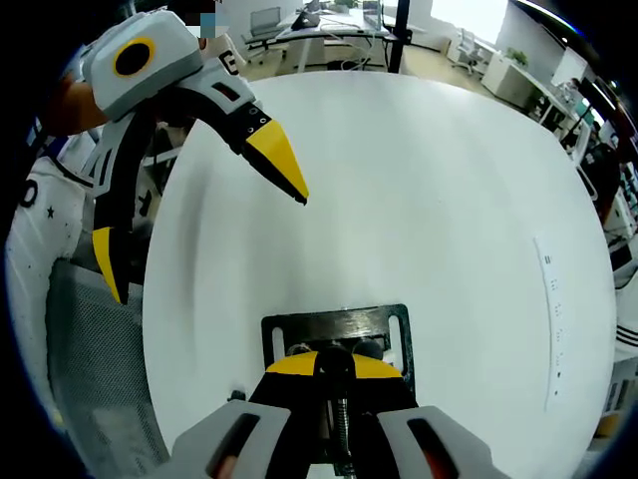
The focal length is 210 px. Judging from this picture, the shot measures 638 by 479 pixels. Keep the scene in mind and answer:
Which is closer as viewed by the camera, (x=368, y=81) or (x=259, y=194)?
(x=259, y=194)

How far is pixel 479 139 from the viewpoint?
273mm

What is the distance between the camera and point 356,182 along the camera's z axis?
241mm

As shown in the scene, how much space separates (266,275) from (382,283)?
0.12m

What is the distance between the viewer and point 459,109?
305mm

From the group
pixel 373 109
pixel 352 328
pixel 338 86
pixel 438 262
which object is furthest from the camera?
pixel 338 86

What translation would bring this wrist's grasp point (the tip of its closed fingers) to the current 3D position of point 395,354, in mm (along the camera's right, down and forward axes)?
(61, 36, 51)

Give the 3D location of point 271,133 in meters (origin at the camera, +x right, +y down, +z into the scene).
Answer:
(-0.030, -0.065, 0.100)

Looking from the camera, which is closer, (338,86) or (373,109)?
(373,109)

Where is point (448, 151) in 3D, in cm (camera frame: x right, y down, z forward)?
(18.5, -15.4, 25.9)

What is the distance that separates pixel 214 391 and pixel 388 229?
0.26m

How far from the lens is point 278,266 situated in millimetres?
211

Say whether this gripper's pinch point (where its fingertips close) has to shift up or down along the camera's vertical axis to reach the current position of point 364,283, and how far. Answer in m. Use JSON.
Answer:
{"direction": "up", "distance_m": 0.031}

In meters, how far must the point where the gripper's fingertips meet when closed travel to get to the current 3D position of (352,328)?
0.03

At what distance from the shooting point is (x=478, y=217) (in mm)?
221

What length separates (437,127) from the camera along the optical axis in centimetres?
27.9

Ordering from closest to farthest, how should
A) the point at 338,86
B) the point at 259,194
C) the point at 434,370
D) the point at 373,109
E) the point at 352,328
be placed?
1. the point at 352,328
2. the point at 434,370
3. the point at 259,194
4. the point at 373,109
5. the point at 338,86

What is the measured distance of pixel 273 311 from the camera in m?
0.20

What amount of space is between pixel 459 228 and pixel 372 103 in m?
0.26

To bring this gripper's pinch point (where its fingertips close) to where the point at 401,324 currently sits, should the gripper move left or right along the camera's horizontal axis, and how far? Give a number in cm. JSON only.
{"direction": "right", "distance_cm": 6.7}

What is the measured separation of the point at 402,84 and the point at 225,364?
1.869ft

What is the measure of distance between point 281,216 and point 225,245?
73 millimetres

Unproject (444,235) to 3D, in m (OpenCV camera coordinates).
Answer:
(0.133, -0.019, 0.215)

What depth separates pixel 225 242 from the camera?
0.727 ft

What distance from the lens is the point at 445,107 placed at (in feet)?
1.00

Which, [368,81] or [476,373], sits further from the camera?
[368,81]

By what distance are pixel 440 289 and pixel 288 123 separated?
313mm
